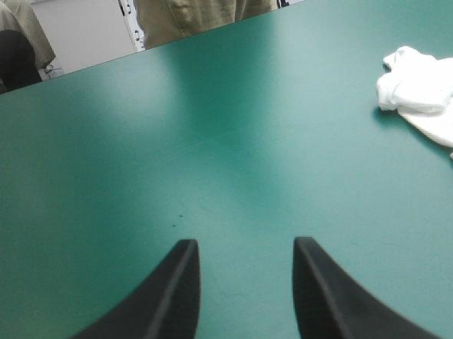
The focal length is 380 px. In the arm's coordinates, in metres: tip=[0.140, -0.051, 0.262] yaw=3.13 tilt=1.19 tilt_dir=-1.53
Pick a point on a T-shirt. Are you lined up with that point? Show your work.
T-shirt: pixel (441, 95)
Spot straight below the gripper: below the image
Offset right in the image: about 0.220 m
Offset up in the image: about 0.327 m
Image right, in the arm's axes = (cos(yaw), sin(yaw)) = (cos(3.13), sin(3.13)) = (-1.000, 0.012)
Image up, in the arm's axes = (-sin(yaw), cos(yaw)) = (-0.012, -1.000)
Move = offset right * image right + offset up * image up = 0.220 * (-1.000, 0.012) + 0.327 * (-0.012, -1.000) = (-0.224, -0.324) m
Target = tip + move = (0.140, -0.051) + (-0.224, -0.324) = (-0.084, -0.375) m
Distance to move = sqrt((-0.224)^2 + (-0.324)^2) = 0.394 m
Lined up (within 0.02 m)? 0.394 >= 0.02, so no
